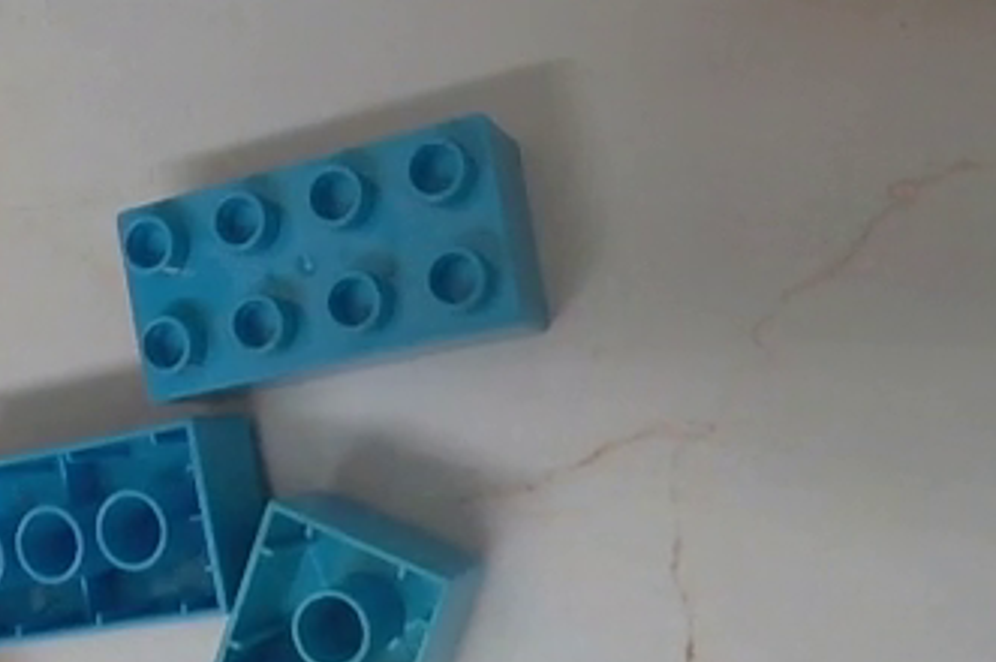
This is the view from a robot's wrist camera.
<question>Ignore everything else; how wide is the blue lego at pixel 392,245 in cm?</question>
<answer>About 3.1 cm.</answer>
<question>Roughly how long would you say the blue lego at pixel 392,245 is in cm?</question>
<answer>About 6.5 cm.</answer>
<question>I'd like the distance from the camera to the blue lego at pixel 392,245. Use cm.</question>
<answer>About 17.7 cm.</answer>
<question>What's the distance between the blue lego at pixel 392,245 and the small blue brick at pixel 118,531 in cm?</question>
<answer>About 6.5 cm.</answer>
